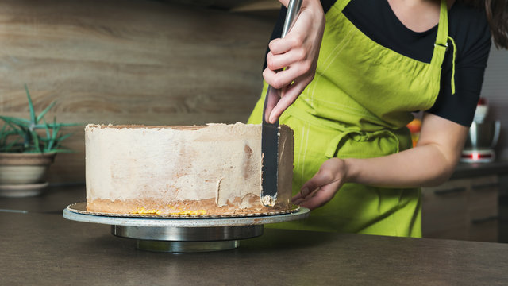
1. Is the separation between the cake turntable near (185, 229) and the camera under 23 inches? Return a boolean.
False
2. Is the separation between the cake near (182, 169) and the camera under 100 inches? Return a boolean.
True
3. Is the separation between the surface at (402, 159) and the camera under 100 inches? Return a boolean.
True
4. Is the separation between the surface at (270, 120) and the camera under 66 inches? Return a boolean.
True
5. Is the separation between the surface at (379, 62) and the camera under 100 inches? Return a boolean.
True
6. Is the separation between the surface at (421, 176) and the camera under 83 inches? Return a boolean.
True
